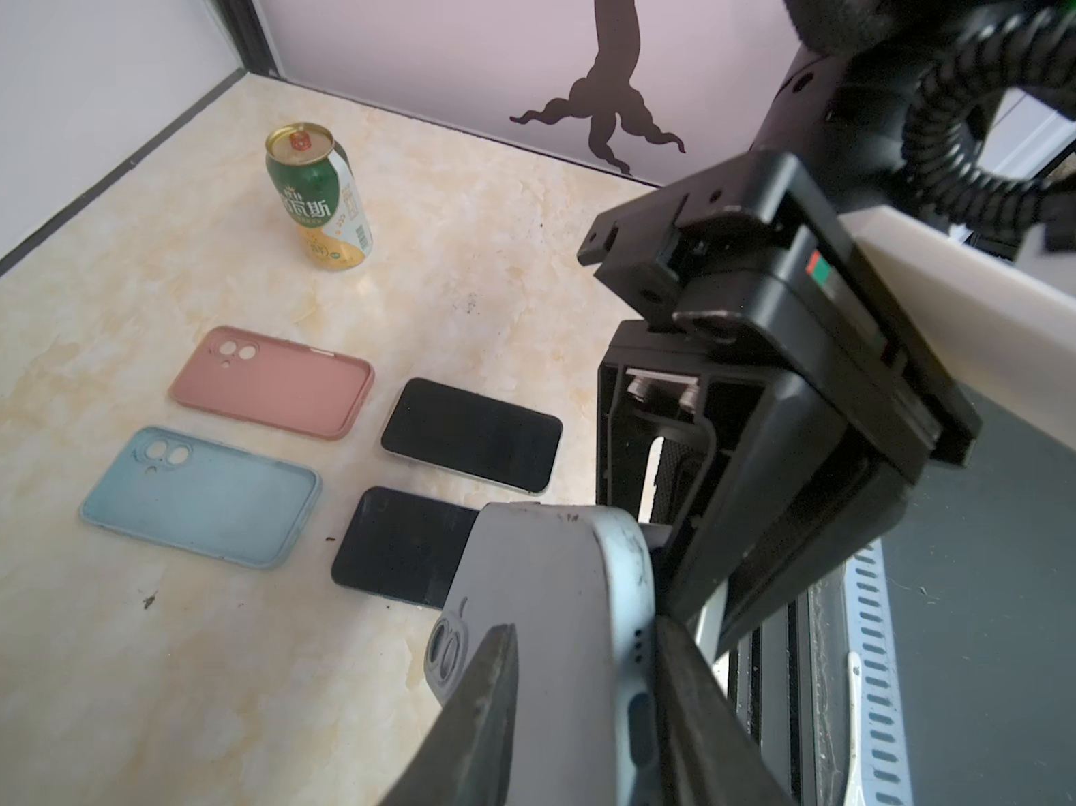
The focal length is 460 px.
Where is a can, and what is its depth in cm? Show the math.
Pixel: (308, 165)
Edges: (288, 211), (353, 179)
Size in the image = sqrt((353 - 288)**2 + (211 - 179)**2) = 72 px
Actual size ~ 6.3 cm
Distance from the camera = focal length * actual size / size in the image = 460 * 6.3 / 72 = 40.2 cm
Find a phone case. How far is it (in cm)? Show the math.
Pixel: (185, 492)
Edges: (107, 470), (302, 525)
Size in the image = sqrt((302 - 107)**2 + (525 - 470)**2) = 203 px
Actual size ~ 15.5 cm
Distance from the camera = focal length * actual size / size in the image = 460 * 15.5 / 203 = 35.1 cm
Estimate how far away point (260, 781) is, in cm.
27.8
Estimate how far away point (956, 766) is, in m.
0.330
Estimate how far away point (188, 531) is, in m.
0.337
